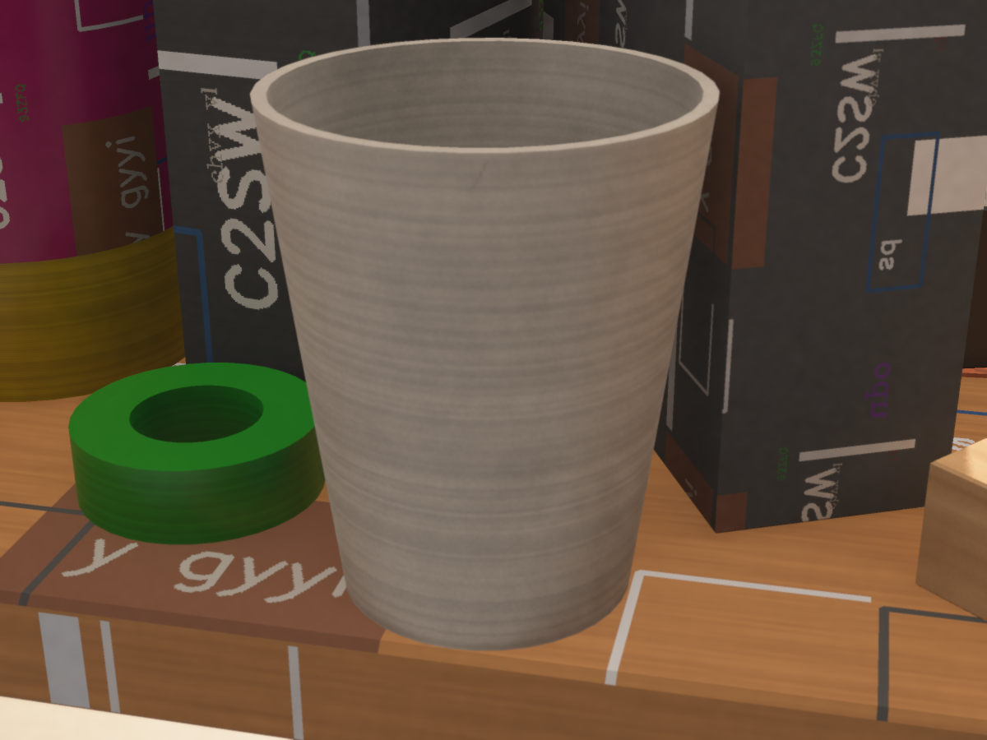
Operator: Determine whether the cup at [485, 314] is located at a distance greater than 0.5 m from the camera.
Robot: No.
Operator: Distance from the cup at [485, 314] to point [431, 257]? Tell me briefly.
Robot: ~0.014 m
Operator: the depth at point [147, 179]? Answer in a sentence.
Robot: That's 0.421 m.
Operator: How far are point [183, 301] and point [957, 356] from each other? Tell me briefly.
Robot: About 0.193 m, straight-line.
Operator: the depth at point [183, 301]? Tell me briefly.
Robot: Around 0.405 m.
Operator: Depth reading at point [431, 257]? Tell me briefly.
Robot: Somewhere near 0.273 m.
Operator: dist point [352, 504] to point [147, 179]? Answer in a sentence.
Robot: I'd say 0.147 m.
